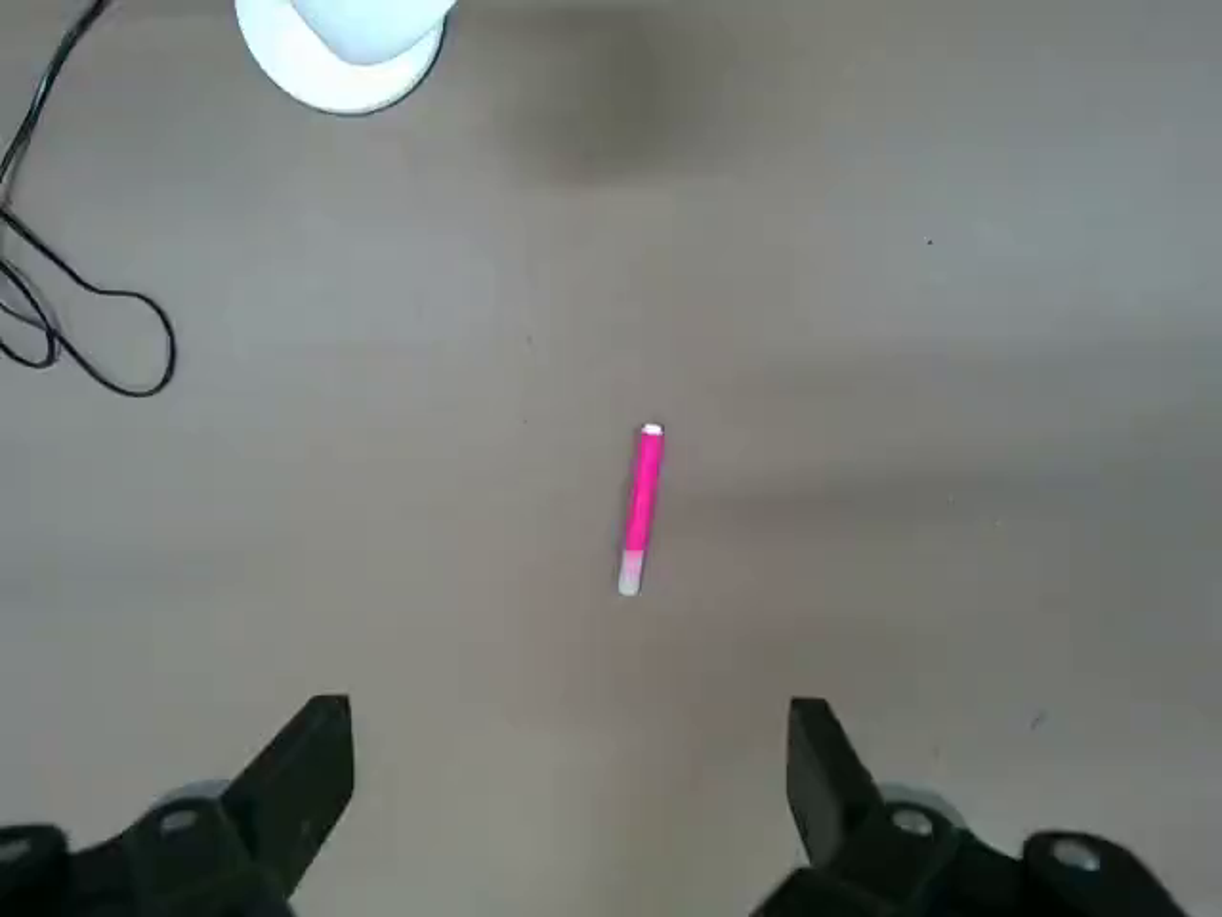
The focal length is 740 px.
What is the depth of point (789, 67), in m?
0.514
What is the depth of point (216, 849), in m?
0.090
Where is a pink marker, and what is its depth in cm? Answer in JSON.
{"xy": [646, 469], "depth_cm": 55.3}
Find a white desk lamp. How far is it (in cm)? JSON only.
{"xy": [340, 56], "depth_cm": 28.2}
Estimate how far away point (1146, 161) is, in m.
0.526
